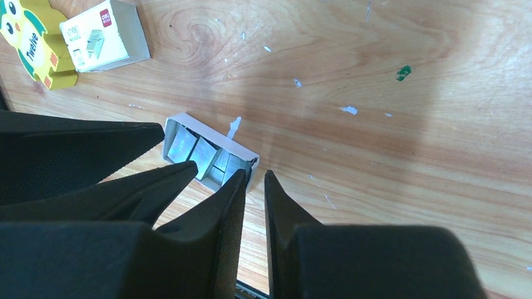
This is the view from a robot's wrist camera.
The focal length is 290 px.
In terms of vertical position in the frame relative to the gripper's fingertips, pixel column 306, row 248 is further down.
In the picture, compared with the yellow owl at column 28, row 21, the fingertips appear lower.
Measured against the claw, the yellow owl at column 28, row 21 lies left.
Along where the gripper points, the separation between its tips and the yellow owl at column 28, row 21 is 0.101 m.
